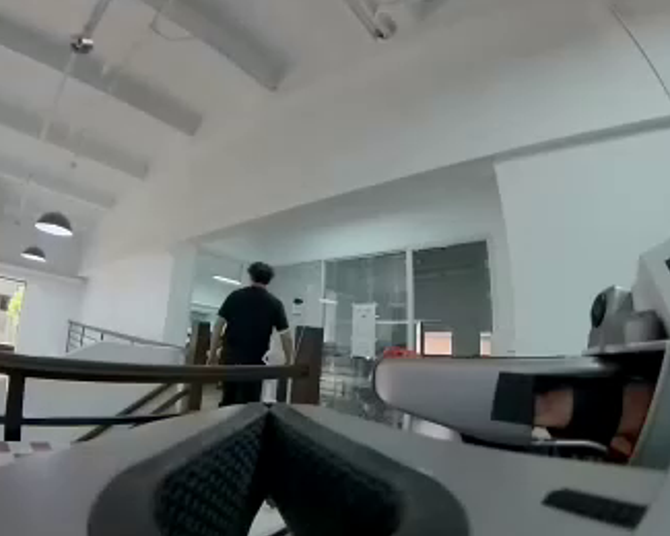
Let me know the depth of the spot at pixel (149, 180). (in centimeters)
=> 427.5
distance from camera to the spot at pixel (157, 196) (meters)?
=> 3.916
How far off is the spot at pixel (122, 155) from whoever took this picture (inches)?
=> 160.7
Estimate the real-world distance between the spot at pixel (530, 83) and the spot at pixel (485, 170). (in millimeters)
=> 578
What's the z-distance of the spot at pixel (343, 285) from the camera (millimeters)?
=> 4459
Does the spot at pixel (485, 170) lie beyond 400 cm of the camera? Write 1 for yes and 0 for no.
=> 0
